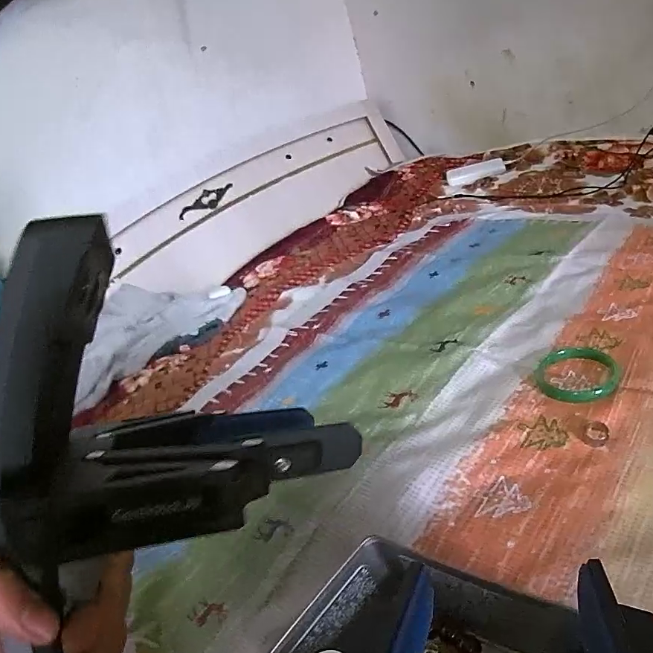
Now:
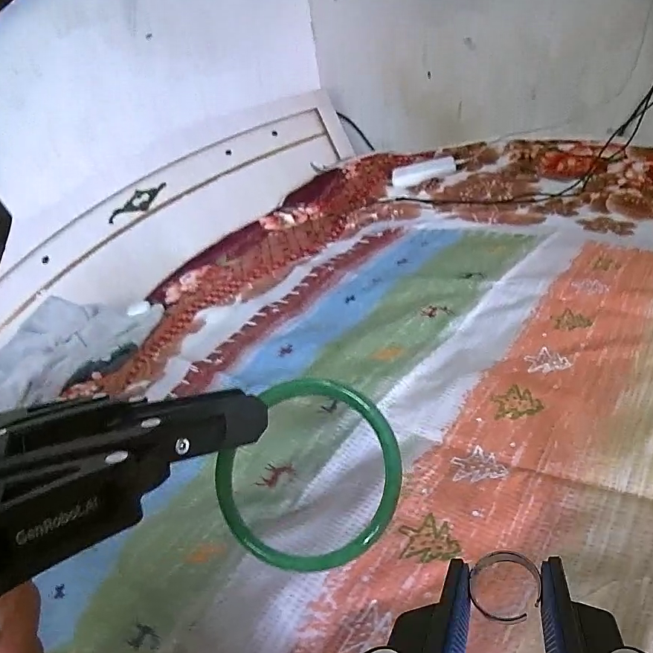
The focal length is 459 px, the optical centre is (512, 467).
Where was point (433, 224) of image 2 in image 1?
[496, 215]
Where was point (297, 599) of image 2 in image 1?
[434, 480]
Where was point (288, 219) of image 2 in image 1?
[353, 215]
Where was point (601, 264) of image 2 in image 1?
[650, 241]
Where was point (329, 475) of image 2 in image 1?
[447, 395]
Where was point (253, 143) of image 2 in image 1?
[310, 149]
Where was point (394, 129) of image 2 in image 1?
[442, 135]
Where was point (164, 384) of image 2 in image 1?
[261, 349]
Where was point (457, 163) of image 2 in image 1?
[506, 163]
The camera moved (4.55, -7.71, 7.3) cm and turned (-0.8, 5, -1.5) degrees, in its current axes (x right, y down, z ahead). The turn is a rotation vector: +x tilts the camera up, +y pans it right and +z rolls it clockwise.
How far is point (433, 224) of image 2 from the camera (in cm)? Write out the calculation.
Match in image 1: (496, 215)
Lens distortion: too large to triangulate
Depth by eye ≈ 66.5 cm
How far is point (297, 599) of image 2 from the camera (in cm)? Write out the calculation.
Match in image 1: (434, 480)
Lens distortion: too large to triangulate
Depth by eye ≈ 24.8 cm
